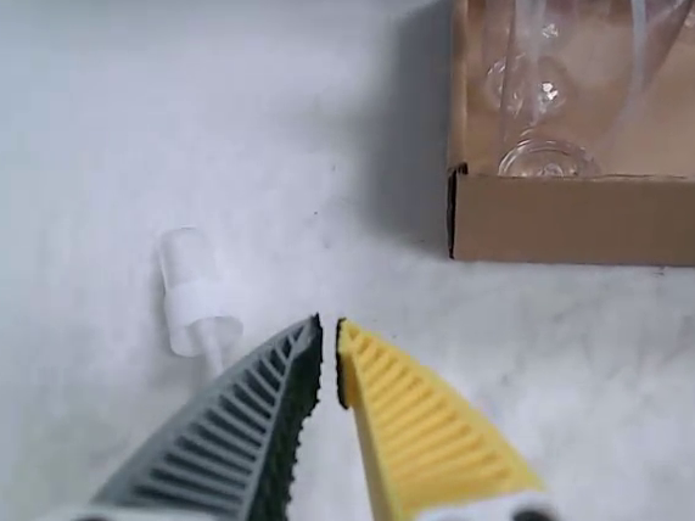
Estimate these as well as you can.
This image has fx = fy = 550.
Please tell me the depth of the spot at <476, 319> as seen from the camera. Use a full sentence.

Along the camera's viewing axis, the spot at <476, 319> is 17.3 centimeters out.

How much distance separates the camera from the spot at <460, 200>? Use a full sentence.

The estimated depth of the spot at <460, 200> from the camera is 15.2 centimeters.

Say the depth of the spot at <474, 314>. Use a full sentence.

The z-distance from the camera to the spot at <474, 314> is 17.3 centimeters.

Depth-wise, the spot at <314, 228> or the spot at <555, 414>: which comes first? Use a full sentence.

When the spot at <314, 228> and the spot at <555, 414> are compared by distance to the camera, the closer is the spot at <555, 414>.

